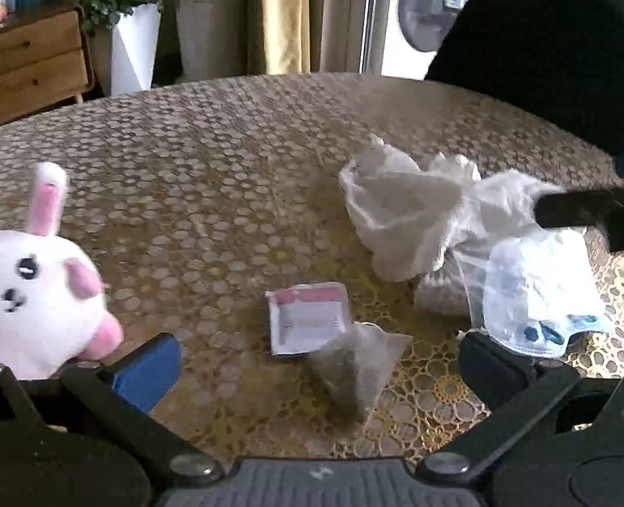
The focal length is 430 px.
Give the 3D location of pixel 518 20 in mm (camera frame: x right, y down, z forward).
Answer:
(334, -374, 571)

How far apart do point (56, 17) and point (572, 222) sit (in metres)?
1.556

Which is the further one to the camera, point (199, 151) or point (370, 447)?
point (199, 151)

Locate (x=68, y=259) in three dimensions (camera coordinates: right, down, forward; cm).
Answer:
(-12.6, 0.4, 20.0)

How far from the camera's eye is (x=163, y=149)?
0.409m

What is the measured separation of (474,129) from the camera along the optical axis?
1.558ft

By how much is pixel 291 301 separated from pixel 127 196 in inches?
7.44

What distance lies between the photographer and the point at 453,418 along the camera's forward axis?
21.8cm

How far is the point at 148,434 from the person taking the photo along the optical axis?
0.229 feet

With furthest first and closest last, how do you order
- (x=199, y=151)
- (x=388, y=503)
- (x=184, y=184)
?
(x=199, y=151), (x=184, y=184), (x=388, y=503)

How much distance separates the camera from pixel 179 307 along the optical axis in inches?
10.58

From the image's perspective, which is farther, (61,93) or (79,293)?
(61,93)

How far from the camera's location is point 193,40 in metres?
1.498

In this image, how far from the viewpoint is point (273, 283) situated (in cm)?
28.7

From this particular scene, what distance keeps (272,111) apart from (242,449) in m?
0.379

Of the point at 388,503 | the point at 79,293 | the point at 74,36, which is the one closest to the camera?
the point at 388,503

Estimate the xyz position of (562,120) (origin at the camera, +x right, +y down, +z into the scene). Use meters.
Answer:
(0.372, -0.193, 0.546)

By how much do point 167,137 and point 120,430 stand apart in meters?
0.405

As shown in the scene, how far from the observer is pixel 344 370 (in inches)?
8.70

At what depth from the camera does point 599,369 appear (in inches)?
9.31

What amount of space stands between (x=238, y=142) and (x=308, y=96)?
0.475 ft

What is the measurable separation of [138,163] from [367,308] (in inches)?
10.33
